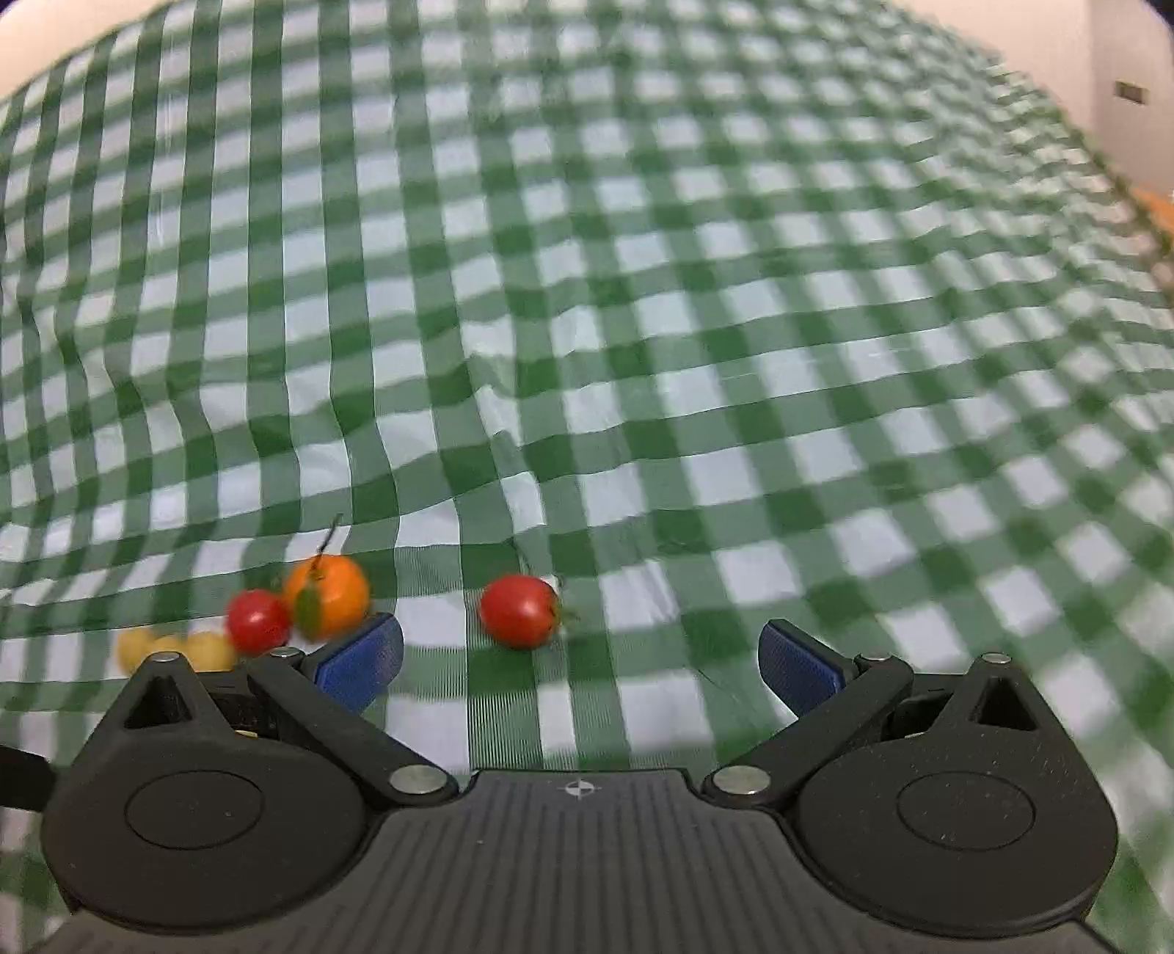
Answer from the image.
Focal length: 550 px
To push the round orange @ [336, 577] away from the red cherry tomato @ [519, 607], should I put my hand on the left or right side of the round orange @ [336, 577], as seen from the camera?
Right.
To shove the small fruit @ [210, 654] toward the middle of the image, which side of it do you press on, left or right?
Left.
Keeping the round orange @ [336, 577] visible while masking the red cherry tomato @ [519, 607], from which side of the image should a card slide in: right or left?
Right.
